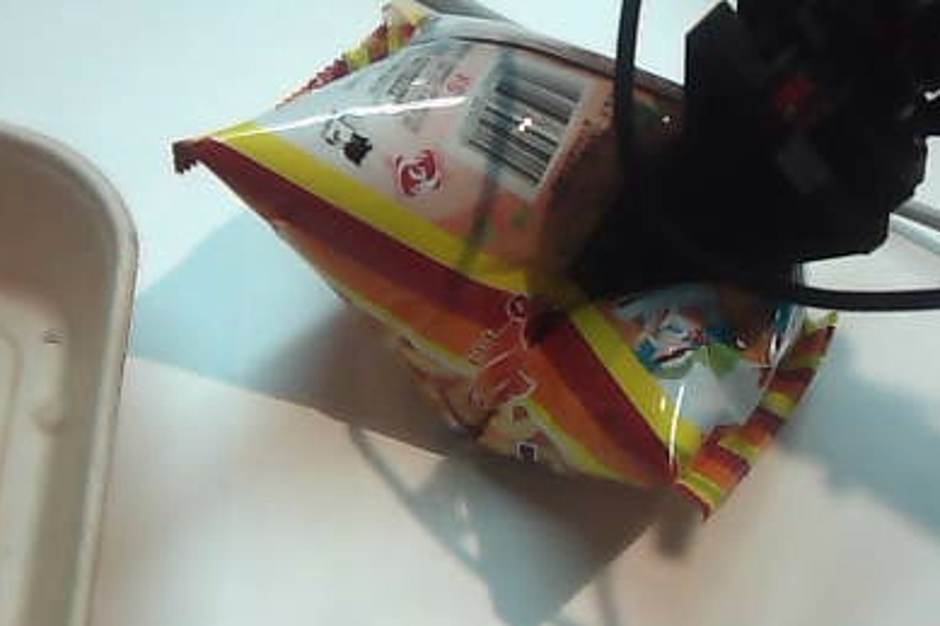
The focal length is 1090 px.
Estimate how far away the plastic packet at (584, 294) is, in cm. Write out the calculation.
Physical span ≈ 14.8 cm
Opposite edges: (336, 64), (758, 455)
Span in the image = √((758 − 336)² + (455 − 64)²) = 575 px
Distance from the camera = focal length × physical span / span in the image = 1090 × 14.8 / 575 = 28.1 cm
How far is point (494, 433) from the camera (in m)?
0.303
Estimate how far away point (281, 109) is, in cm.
25.9
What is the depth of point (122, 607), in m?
0.283
